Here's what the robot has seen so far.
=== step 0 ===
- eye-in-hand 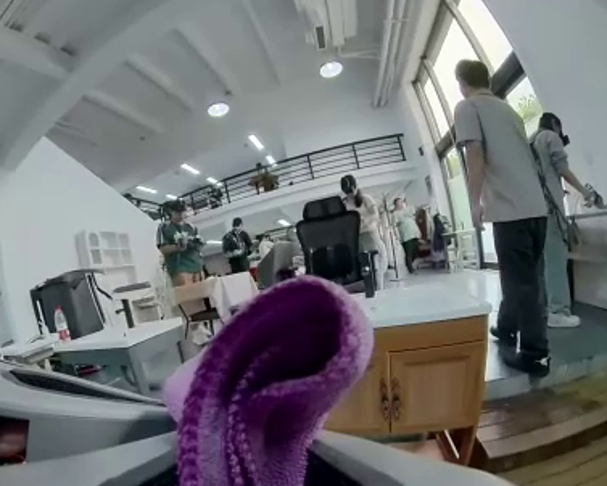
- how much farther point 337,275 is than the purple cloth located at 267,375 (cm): 179.4
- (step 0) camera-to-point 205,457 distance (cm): 5.0
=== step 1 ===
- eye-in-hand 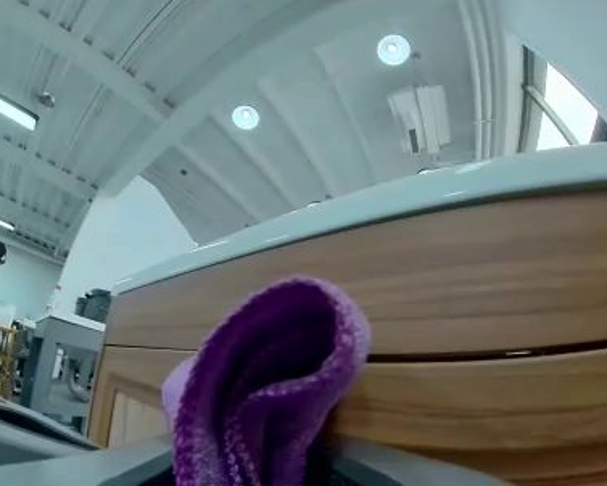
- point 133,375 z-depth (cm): 17.1
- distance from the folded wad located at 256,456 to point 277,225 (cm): 13.9
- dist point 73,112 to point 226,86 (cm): 164.1
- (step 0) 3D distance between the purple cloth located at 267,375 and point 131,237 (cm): 509.2
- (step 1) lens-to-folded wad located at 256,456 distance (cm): 5.5
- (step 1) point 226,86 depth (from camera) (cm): 193.5
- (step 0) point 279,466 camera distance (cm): 5.9
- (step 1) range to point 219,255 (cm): 18.7
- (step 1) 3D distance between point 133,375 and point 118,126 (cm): 297.1
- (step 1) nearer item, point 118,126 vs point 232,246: point 232,246
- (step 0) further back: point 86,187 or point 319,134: point 319,134
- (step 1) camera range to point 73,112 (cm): 179.6
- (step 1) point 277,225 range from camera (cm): 17.1
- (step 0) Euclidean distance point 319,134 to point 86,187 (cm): 535.3
